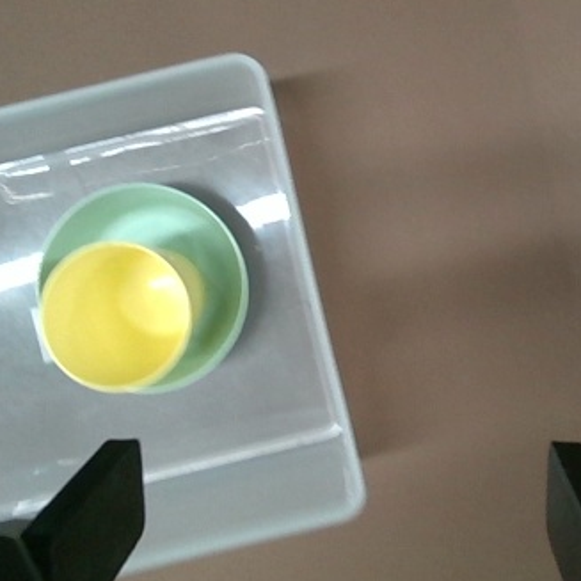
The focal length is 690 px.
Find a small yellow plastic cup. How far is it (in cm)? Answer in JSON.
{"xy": [121, 302], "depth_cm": 42.4}
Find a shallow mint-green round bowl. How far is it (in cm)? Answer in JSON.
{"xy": [141, 214], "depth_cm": 42.7}
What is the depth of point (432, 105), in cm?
44.4
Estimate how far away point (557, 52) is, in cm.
44.7
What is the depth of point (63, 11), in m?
0.43
